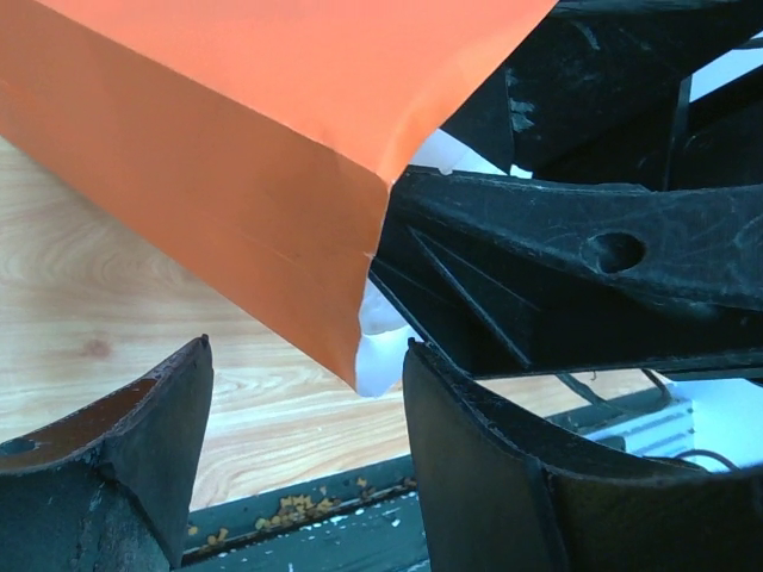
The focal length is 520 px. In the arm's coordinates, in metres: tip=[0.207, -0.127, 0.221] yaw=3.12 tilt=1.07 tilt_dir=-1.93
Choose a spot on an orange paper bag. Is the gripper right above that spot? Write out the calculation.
Orange paper bag: pixel (286, 143)
Going straight down, the gripper lands at: (132, 340)
Offset right in the picture ≈ -0.028 m (measured parallel to the ground, though from here the point appears right of the landing spot)
Offset up in the picture ≈ 0.043 m
Picture right, in the arm's axes = (cos(yaw), sin(yaw)) = (cos(3.12), sin(3.12)) = (-1.000, 0.022)
Picture up, in the arm's axes = (-sin(yaw), cos(yaw)) = (-0.022, -1.000)
Move = offset right × picture right + offset up × picture up = -0.028 × (-1.000, 0.022) + 0.043 × (-0.022, -1.000) = (0.027, -0.044) m
Goal = tip + move = (0.207, -0.127) + (0.027, -0.044) = (0.234, -0.171) m
Distance to move = √(0.027² + (-0.044)²) = 0.052 m
Lined up (within 0.02 m)? 0.052 ≥ 0.02, so no
